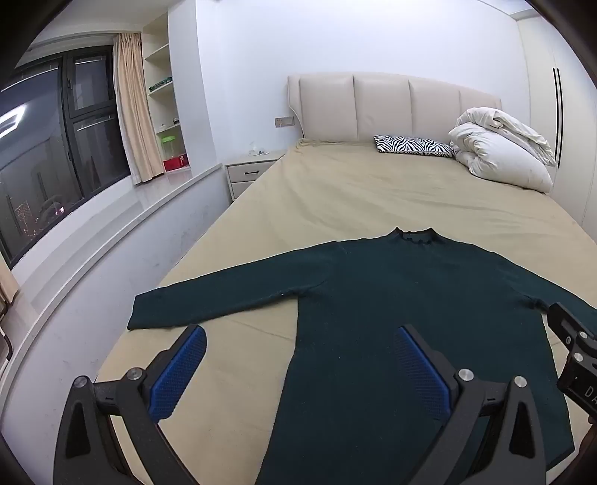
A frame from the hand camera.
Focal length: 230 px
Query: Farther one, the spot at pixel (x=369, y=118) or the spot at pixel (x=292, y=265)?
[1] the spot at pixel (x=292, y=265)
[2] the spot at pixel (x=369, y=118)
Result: [2] the spot at pixel (x=369, y=118)
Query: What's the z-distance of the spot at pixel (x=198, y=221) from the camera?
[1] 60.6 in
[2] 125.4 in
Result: [1] 60.6 in
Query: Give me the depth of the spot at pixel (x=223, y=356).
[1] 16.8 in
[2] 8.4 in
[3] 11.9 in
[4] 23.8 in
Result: [3] 11.9 in
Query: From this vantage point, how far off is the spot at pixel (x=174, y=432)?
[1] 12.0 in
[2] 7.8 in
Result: [2] 7.8 in
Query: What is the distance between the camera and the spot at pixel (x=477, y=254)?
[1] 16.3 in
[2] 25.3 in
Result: [1] 16.3 in
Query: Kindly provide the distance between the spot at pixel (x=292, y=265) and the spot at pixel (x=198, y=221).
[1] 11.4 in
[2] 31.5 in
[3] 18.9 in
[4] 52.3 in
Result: [4] 52.3 in
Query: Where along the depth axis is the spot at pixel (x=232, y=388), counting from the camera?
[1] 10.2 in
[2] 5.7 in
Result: [1] 10.2 in
